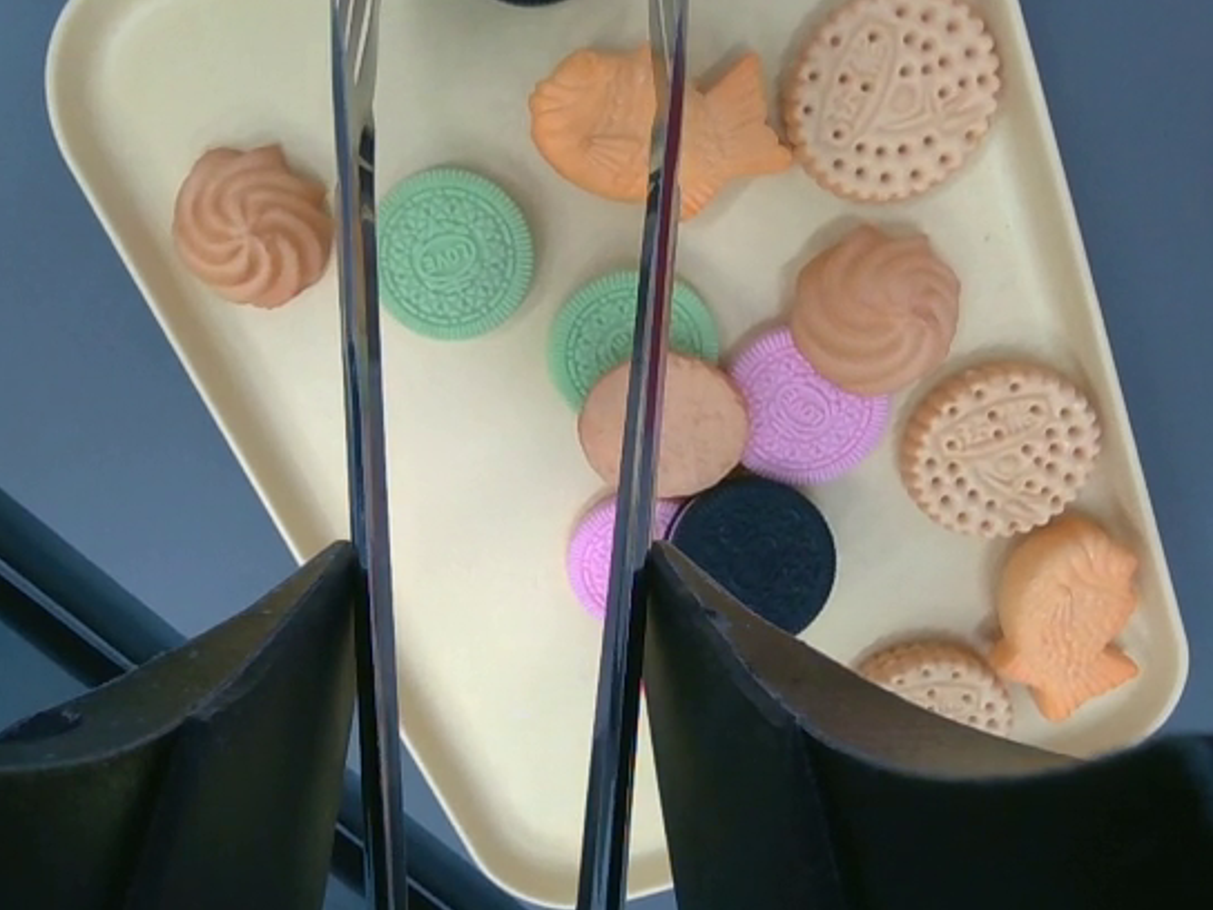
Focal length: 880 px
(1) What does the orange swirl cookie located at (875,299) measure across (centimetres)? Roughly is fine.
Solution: Roughly 4 cm
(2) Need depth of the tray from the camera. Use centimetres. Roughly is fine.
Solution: Roughly 22 cm
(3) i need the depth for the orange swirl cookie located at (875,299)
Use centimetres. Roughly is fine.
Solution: Roughly 21 cm
